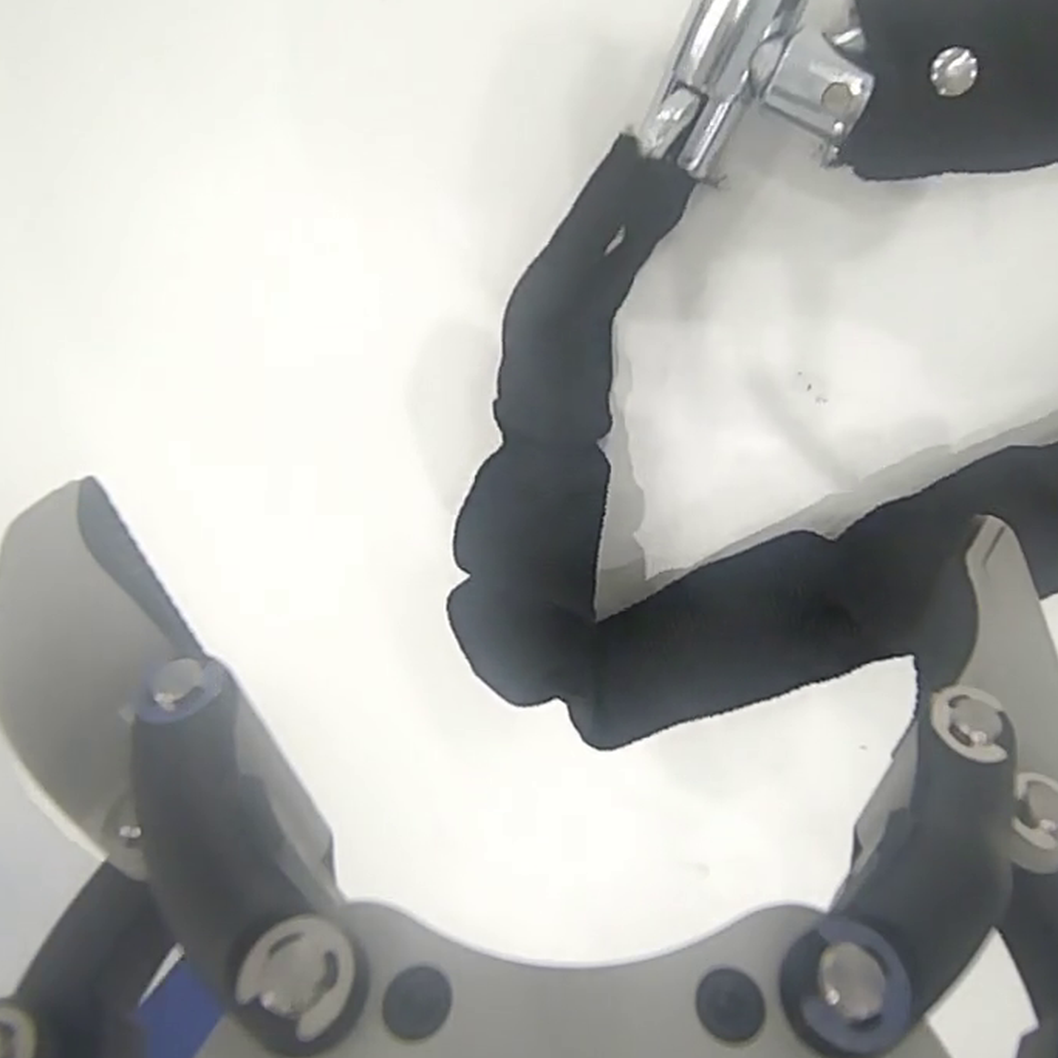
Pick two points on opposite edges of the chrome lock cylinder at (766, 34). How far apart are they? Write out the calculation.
Actual span ≈ 3.6 cm
Opposite edges: (692, 0), (870, 83)
Apparent span = √((870 − 692)² + (83 − 0)²) = 196 px
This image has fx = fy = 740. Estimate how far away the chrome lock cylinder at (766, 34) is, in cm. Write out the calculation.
Distance = focal length × actual span / apparent span = 740 × 3.6 / 196 = 13.6 cm
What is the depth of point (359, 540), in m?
0.247
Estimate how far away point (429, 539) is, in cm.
23.5
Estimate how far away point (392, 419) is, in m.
0.220
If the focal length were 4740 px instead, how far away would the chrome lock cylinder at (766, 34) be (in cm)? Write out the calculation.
Distance = focal length × actual span / apparent span = 4740 × 3.6 / 196 = 87.1 cm
